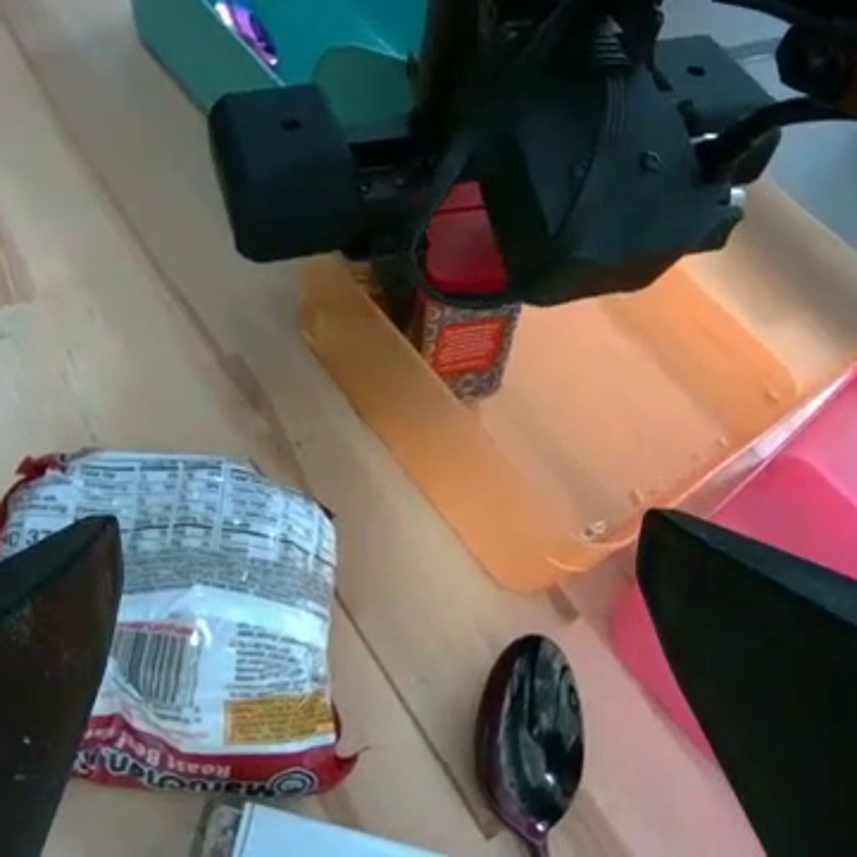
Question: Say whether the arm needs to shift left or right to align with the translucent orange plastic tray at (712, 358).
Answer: right

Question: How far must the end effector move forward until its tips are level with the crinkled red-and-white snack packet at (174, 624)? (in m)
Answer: ~0.109 meters

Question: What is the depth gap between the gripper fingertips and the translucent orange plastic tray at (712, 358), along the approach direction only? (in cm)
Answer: ~31.0 centimeters

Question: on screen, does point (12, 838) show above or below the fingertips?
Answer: below

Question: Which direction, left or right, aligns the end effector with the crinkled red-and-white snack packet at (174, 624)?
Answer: left

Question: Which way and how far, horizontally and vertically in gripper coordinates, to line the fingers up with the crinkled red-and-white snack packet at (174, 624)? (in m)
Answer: left by 0.058 meters; down by 0.088 meters

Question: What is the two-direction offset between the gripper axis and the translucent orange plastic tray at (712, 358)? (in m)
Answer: right by 0.197 meters; down by 0.059 meters

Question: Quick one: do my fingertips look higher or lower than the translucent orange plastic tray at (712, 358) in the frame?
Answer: lower

